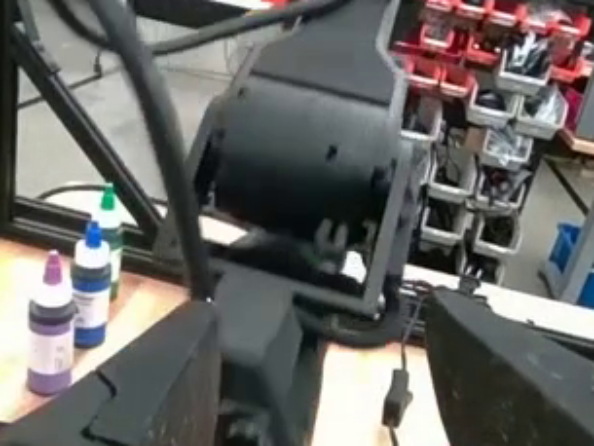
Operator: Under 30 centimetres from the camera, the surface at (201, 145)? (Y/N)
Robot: Y
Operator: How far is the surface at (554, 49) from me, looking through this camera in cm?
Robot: 217.8 centimetres
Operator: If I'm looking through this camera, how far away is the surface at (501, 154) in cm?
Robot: 230.4 centimetres
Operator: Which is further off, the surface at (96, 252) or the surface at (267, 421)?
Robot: the surface at (96, 252)
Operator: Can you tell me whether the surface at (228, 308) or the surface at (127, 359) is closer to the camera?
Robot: the surface at (127, 359)
